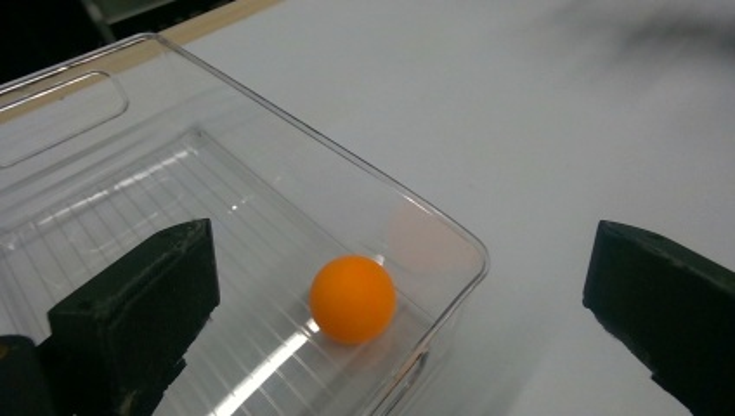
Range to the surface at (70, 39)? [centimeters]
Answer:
about 127.3 centimeters
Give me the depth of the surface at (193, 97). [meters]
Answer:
about 0.319 meters
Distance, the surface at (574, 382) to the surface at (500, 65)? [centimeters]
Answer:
about 27.1 centimeters
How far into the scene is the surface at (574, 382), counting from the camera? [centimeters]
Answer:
about 17.2 centimeters
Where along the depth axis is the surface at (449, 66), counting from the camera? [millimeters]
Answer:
about 341 millimeters
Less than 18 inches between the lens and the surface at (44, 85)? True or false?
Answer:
true
